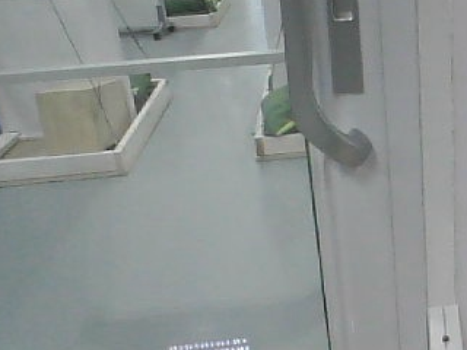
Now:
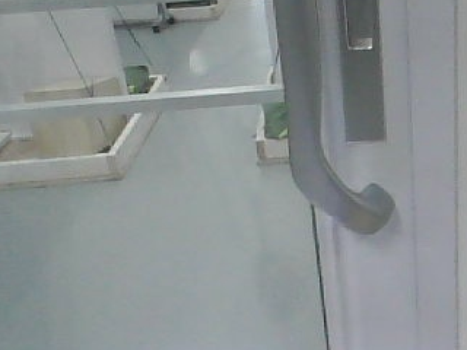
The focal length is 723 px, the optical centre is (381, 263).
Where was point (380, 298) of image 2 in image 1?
[362, 226]
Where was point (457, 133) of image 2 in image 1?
[421, 88]
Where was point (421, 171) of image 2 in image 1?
[393, 119]
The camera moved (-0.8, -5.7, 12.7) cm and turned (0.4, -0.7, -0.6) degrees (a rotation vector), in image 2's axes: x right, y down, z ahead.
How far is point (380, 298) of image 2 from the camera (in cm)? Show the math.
Same point in image 1: (362, 226)
Lens distortion: small
With the camera's turn undone = (362, 226) rotated by (-0.4, 0.7, 0.6) degrees = (371, 231)
Parallax in y = 231 − 298 = -67 px
Pixels from centre = 231 − 263 = -32 px
Depth = (focal length × move down − pixels from centre × move ahead) / parallax = (723 × (-5.7) − (-32) × 12.7) / (-67) = (-4121.1 − (-406.4)) / (-67) = -3714.7 / (-67) = 55.4 cm
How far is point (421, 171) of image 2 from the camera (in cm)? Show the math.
Same point in image 1: (393, 119)
Lens distortion: small
With the camera's turn undone = (393, 119) rotated by (-0.4, 0.7, 0.6) degrees = (403, 124)
Parallax in y = 124 − 171 = -47 px
Pixels from centre = 124 − 263 = -139 px
Depth = (focal length × move down − pixels from centre × move ahead) / parallax = (723 × (-5.7) − (-139) × 12.7) / (-47) = (-4121.1 − (-1765.3)) / (-47) = -2355.8 / (-47) = 50.1 cm
